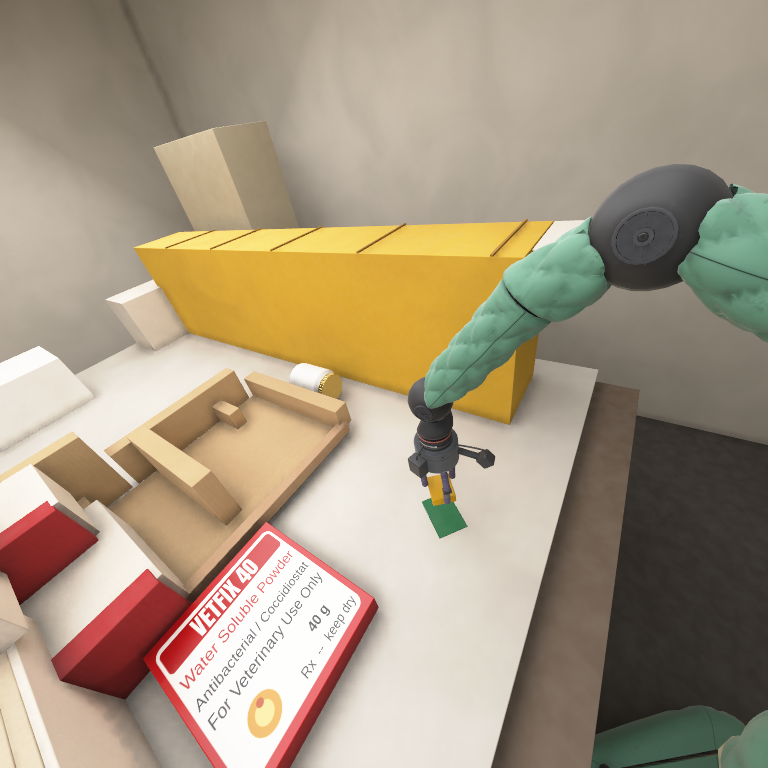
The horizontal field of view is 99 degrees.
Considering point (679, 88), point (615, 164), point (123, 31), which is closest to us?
point (679, 88)

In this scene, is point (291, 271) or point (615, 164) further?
point (615, 164)

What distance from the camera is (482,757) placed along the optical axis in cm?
47.2

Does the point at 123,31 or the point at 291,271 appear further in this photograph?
the point at 123,31

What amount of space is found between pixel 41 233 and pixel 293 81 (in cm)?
175.3

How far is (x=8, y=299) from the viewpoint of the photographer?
1.93m

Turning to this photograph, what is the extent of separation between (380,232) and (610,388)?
883mm

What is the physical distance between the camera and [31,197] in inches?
75.40

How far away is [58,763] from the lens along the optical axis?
0.38 m

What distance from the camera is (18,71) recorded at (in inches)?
69.92

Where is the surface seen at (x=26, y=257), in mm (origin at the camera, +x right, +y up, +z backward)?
(-2132, 754, -1952)

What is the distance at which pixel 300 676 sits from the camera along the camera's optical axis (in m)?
0.54

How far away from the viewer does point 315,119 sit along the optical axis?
1.81 m

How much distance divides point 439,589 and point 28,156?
3000mm

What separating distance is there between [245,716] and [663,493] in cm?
174.0

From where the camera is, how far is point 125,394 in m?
1.47

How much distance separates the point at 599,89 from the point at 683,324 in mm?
1004

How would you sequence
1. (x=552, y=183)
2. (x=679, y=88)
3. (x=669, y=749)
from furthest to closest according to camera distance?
(x=552, y=183) > (x=679, y=88) > (x=669, y=749)

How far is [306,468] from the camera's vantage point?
0.89 meters

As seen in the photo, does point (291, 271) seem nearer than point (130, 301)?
Yes

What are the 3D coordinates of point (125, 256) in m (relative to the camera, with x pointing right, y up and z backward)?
(-1.844, 0.910, -2.336)

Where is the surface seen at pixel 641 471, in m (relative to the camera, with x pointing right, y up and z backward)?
(1.223, -0.416, -1.555)

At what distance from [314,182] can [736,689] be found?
2.85 metres
